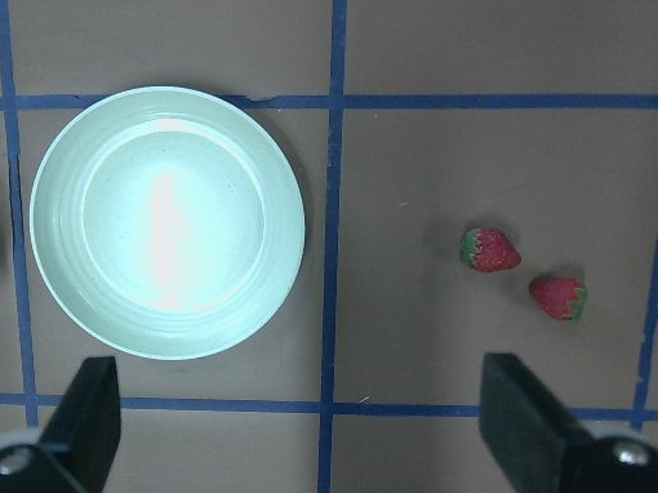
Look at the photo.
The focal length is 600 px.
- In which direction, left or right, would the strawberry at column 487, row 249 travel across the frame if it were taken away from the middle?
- right
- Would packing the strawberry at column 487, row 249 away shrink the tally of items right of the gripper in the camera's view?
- yes
